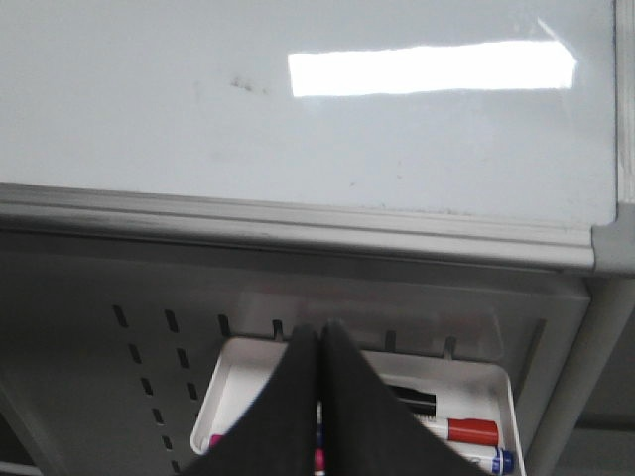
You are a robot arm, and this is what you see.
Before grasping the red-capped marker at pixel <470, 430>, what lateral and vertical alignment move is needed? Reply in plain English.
Slide 0.098 metres to the right and 0.163 metres down.
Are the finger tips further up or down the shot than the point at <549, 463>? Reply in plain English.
In the shot, the finger tips appear further up.
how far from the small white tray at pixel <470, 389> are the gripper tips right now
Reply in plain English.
The gap is 0.259 metres.
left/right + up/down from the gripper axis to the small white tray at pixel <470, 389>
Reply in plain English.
To line the gripper up with the small white tray at pixel <470, 389> in its own frame, it should move 0.106 metres to the right and 0.154 metres down.
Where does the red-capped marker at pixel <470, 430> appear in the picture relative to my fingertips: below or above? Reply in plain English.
In the picture, the red-capped marker at pixel <470, 430> is below the fingertips.
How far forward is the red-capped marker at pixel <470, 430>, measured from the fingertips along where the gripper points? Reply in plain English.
Approximately 0.150 metres.
